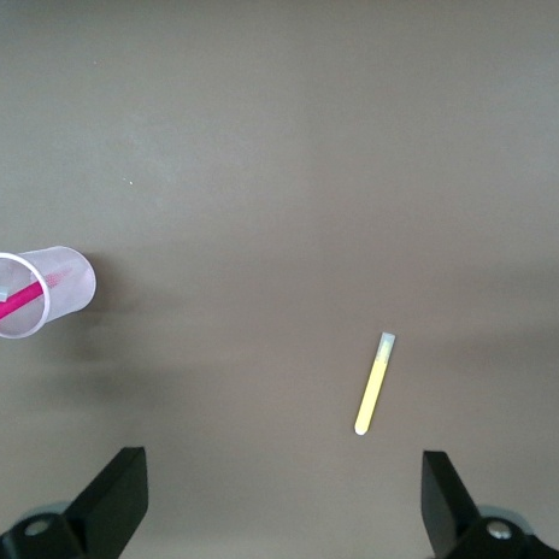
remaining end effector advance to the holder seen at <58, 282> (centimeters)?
33.6 centimeters

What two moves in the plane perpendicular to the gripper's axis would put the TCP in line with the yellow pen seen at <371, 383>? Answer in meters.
right: 0.078 meters; down: 0.100 meters

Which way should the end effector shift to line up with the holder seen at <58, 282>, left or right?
left

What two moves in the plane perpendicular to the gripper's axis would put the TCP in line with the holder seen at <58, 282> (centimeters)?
left: 26.3 centimeters; up: 3.0 centimeters

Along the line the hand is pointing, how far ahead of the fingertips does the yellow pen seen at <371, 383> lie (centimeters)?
39.6 centimeters

